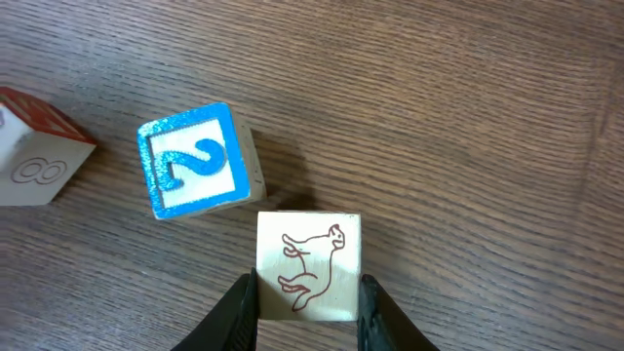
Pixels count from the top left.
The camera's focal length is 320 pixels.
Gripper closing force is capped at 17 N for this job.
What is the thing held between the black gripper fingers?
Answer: It's a pale toy block with an animal outlined on its face.
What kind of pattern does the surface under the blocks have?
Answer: It has a brown wood grain pattern with darker streaks.
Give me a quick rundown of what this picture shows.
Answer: A black gripper holds a pale block with a reddish animal drawing above a brown wooden surface, with a blue-edged number block and a partly visible red and white block to the left.
i need the depth for the pale horse cube at (308, 266)
Reply in plain English.
Answer: It's roughly 3.5 inches from the lens.
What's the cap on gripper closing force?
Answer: 17 N
I want to know how far the blue cube at (192, 161) is from the camera. Reply in plain English.
Answer: Approximately 3.6 inches.
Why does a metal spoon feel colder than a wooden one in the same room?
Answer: Metal conducts heat away from your hand faster than wood does.
